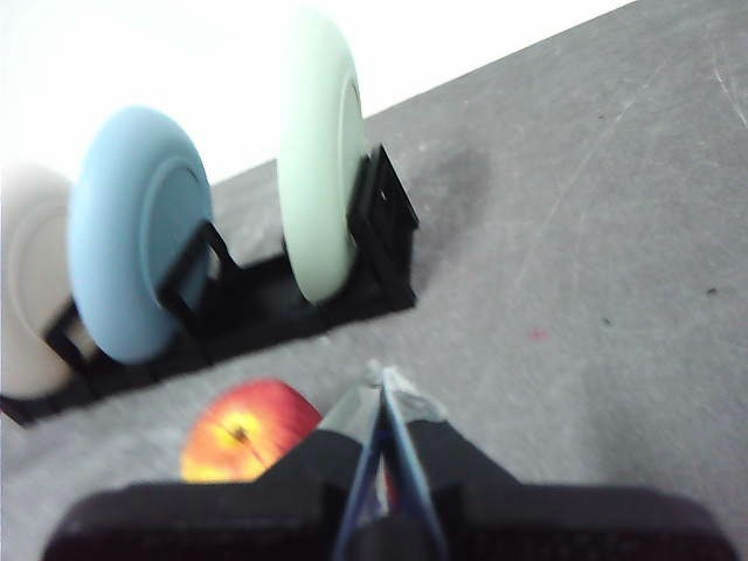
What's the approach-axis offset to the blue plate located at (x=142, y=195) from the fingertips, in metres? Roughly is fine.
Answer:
around 0.24 m
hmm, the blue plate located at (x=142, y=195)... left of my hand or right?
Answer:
left
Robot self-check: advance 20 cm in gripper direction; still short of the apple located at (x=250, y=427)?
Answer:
no
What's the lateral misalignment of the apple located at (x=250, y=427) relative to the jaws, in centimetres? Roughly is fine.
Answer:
left by 6 cm
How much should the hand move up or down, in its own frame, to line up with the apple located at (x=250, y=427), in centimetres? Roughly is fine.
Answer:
down by 9 cm
